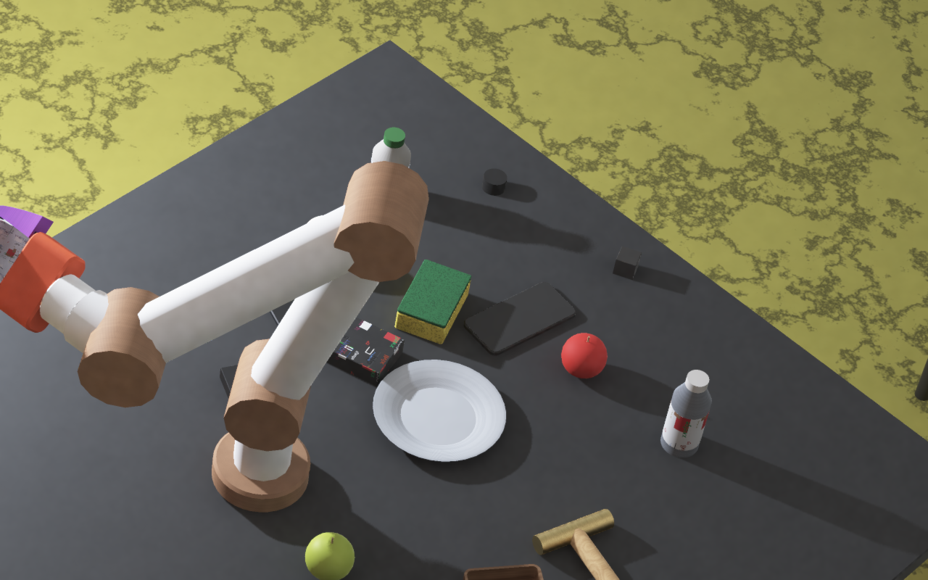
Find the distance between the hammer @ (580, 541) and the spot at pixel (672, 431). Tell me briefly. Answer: Close to 0.23 m.
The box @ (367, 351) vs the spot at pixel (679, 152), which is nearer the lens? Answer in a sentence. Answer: I'd say the box @ (367, 351).
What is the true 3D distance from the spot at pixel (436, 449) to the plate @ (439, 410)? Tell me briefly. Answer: Around 0.07 m, point to point.
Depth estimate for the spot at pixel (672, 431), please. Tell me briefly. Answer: Depth: 3.66 m.
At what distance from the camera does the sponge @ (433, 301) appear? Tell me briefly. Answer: Estimated at 3.77 m.
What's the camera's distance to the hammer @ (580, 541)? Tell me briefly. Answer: 3.53 m.
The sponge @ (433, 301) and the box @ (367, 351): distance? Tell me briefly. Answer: Straight line: 0.13 m.
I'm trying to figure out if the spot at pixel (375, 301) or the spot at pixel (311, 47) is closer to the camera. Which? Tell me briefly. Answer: The spot at pixel (375, 301), by the look of it.
